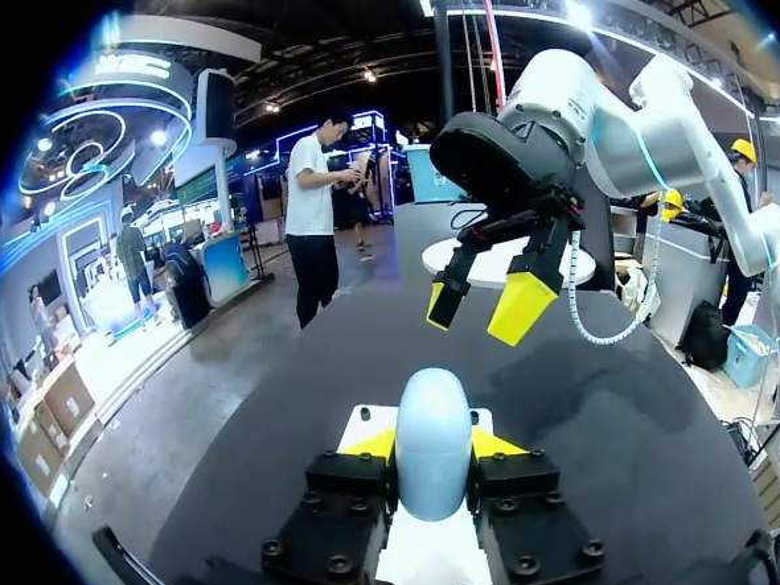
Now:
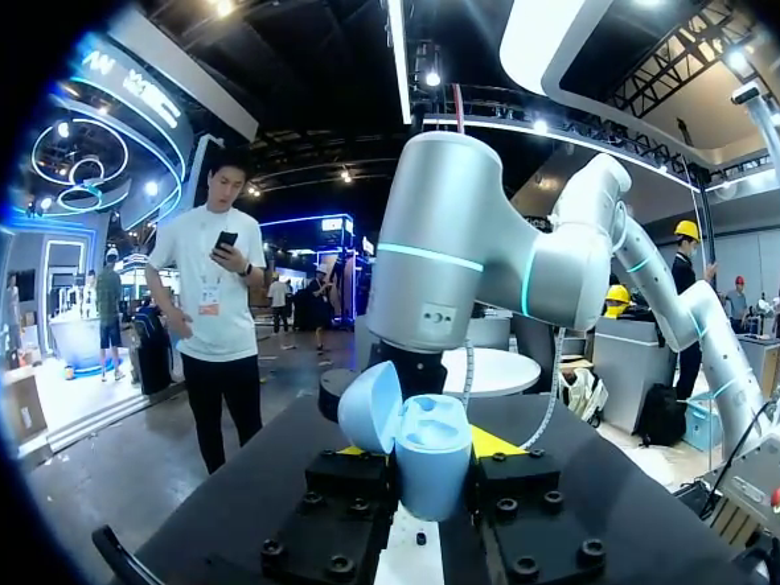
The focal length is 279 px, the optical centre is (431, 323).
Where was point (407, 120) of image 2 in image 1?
[429, 13]
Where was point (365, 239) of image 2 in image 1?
[398, 133]
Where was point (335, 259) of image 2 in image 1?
[368, 156]
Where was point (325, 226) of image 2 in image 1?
[355, 125]
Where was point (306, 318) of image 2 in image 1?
[344, 217]
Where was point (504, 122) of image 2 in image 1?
[538, 12]
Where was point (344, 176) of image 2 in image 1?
[367, 76]
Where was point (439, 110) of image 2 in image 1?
[464, 2]
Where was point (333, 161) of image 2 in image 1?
[354, 64]
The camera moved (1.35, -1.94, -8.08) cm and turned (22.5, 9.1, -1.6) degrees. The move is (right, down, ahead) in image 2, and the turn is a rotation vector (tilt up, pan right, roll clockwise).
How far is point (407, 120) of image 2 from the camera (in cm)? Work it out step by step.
Match in image 1: (429, 13)
Lens distortion: too large to triangulate
Depth by eye ≈ 282.0 cm
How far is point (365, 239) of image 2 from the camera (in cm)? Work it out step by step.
Match in image 1: (398, 133)
Lens distortion: too large to triangulate
Depth by eye ≈ 589.9 cm
